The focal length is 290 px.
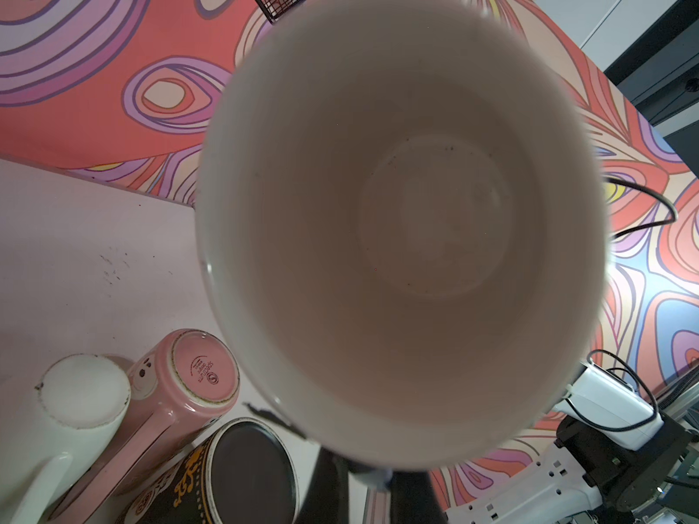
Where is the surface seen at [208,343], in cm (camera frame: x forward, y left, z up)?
(30.2, 14.0, -7.6)

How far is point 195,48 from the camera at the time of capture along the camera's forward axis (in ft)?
1.60

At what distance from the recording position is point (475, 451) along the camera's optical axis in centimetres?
6.0

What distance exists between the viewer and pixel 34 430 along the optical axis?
178 mm

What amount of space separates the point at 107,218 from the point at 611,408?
0.73 metres

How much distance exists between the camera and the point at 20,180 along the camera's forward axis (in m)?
0.40

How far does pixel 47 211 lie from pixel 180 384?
33.8 centimetres

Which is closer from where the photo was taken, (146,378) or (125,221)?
(146,378)

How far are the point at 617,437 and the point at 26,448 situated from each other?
0.53 meters

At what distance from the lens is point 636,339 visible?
624mm

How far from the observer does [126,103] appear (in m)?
0.48

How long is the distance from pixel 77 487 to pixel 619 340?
35.43 inches

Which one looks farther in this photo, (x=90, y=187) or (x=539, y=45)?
(x=539, y=45)

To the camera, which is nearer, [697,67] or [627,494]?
[627,494]

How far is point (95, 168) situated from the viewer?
0.53 metres

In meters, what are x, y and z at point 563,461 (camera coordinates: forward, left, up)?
(0.375, -0.284, -0.247)

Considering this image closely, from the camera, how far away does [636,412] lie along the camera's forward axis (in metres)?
0.32

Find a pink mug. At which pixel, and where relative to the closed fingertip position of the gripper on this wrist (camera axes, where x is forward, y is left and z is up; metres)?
(188,376), offset (0.164, 0.141, -0.042)
